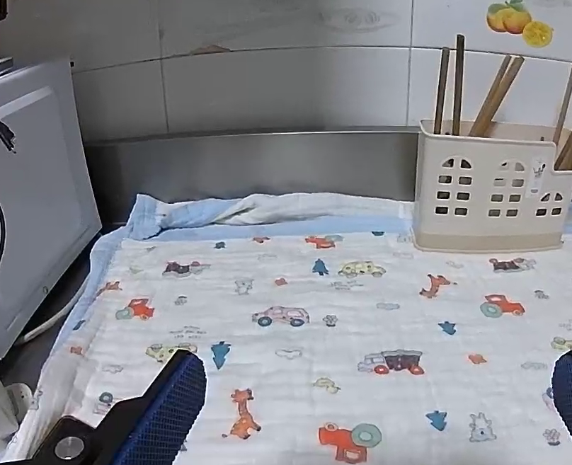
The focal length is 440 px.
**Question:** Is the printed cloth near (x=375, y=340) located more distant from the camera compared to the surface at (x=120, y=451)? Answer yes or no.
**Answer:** Yes

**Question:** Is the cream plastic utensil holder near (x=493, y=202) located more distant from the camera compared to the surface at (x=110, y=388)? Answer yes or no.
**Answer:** Yes

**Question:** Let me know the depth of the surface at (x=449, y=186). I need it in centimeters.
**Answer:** The surface at (x=449, y=186) sits about 44.8 centimeters away.

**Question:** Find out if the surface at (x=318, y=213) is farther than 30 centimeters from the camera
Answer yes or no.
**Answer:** Yes

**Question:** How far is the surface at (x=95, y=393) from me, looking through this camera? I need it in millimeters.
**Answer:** It's about 338 millimeters away.

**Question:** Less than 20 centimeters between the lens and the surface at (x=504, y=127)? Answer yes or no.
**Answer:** No

